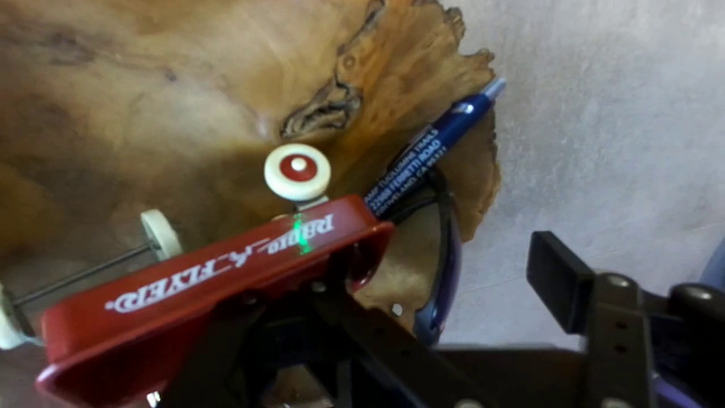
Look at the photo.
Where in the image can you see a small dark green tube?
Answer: not in the image
